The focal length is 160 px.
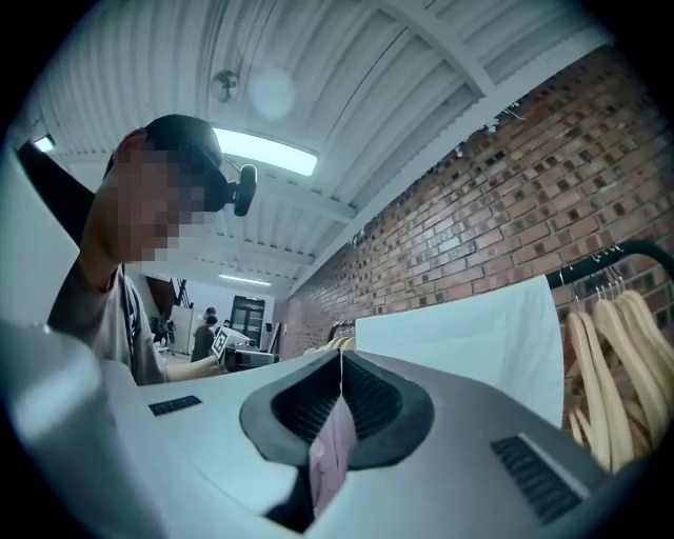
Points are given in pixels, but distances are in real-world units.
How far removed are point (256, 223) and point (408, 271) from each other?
2202mm

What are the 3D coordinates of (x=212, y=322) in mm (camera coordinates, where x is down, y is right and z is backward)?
(872, -2215, -2276)

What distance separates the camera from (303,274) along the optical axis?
3.284 metres

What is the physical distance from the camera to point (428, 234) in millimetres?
821

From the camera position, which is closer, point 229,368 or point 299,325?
point 229,368

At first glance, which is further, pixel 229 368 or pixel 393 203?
pixel 393 203

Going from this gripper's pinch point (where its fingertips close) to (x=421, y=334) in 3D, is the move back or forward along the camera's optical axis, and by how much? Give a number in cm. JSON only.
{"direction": "forward", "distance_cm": 21.8}

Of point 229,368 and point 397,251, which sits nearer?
point 229,368

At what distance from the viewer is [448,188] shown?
2.387 ft

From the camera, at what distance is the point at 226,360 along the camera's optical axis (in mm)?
276

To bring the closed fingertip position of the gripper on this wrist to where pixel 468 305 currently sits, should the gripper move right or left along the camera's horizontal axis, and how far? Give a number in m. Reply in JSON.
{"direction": "right", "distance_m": 0.255}

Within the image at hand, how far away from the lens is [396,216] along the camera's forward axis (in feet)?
3.594

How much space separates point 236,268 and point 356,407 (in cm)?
413.8

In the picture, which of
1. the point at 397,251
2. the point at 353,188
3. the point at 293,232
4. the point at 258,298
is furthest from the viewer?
the point at 258,298

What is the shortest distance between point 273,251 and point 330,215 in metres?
1.533

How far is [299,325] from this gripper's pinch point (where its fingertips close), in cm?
297.4

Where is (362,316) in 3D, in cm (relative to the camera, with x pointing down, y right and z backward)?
(34.7, 18.9, -122.8)

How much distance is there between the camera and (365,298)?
1244 millimetres

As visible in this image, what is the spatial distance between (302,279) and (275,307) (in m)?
1.594

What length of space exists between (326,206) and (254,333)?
468.3 centimetres

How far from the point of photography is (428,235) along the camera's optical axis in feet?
2.704

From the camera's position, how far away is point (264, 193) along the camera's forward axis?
4.693 ft

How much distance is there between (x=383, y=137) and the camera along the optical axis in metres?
1.056

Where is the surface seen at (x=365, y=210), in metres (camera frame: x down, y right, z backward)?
(-0.632, 0.271, -1.519)

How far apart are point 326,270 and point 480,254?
1756mm

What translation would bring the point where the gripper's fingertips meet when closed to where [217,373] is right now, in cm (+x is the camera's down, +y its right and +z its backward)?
(18.5, -28.1, -17.7)

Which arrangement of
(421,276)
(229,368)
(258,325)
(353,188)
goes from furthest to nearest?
(258,325)
(353,188)
(421,276)
(229,368)
